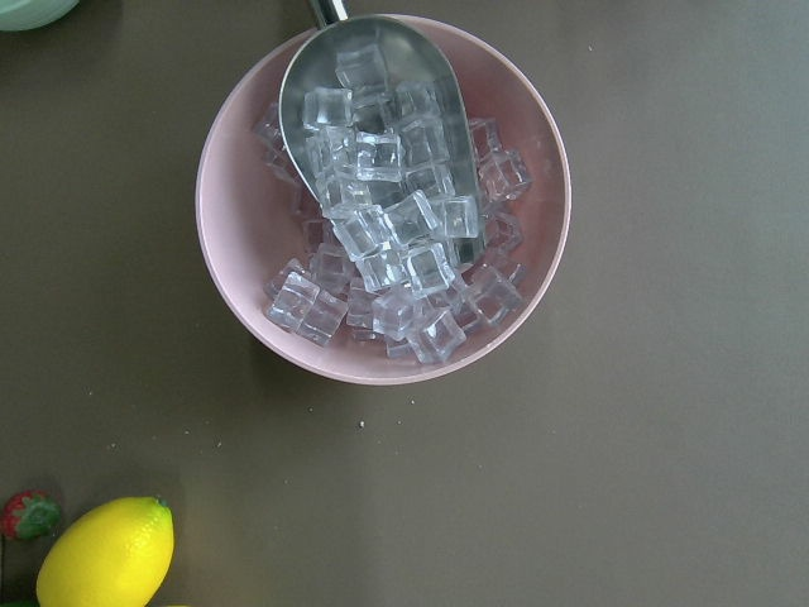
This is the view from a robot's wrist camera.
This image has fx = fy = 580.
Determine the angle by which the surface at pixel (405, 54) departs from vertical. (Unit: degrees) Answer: 29°.
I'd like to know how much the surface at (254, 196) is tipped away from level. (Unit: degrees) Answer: 72°.
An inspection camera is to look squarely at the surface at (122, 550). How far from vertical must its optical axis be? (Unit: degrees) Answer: 34°.
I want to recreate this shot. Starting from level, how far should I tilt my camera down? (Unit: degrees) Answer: 85°.
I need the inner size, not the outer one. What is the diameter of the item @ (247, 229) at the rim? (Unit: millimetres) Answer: 190 millimetres.
